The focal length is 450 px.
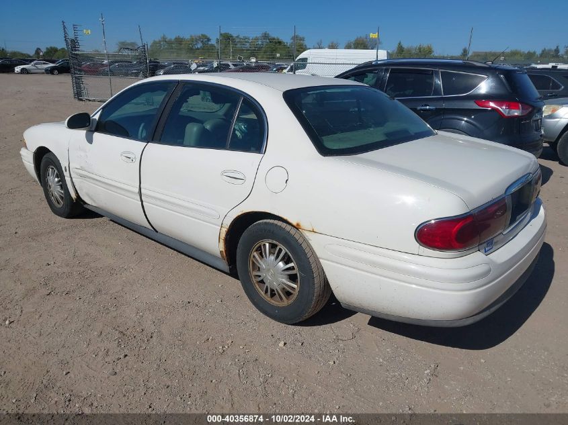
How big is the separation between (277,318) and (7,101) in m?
16.0

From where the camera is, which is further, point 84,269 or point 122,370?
point 84,269

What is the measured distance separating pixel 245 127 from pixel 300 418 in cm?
189

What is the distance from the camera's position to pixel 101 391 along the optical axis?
250 centimetres

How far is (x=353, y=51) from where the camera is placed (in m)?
20.6

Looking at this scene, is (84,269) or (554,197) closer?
(84,269)

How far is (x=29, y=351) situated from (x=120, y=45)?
19380 millimetres

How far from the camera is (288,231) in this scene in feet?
9.21

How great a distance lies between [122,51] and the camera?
718 inches

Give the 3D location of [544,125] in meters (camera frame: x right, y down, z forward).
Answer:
(4.60, -1.55, 7.99)

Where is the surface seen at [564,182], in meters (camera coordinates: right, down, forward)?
(4.25, -0.45, 6.82)

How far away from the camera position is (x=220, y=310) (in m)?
3.31

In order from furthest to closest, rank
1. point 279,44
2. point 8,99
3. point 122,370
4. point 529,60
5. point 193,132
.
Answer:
1. point 529,60
2. point 279,44
3. point 8,99
4. point 193,132
5. point 122,370

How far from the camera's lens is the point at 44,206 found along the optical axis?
550 cm

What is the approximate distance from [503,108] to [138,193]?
4554 mm

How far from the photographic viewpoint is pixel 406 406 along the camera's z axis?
2.41 m

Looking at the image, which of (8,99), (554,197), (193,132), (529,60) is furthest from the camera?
(529,60)

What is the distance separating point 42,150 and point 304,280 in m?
3.69

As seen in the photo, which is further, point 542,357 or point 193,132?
point 193,132

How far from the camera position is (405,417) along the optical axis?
2.34 meters

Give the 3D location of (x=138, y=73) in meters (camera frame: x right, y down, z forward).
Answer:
(-5.89, -5.62, 18.25)

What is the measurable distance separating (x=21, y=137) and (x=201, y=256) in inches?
325

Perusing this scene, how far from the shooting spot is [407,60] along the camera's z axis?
6.77 m
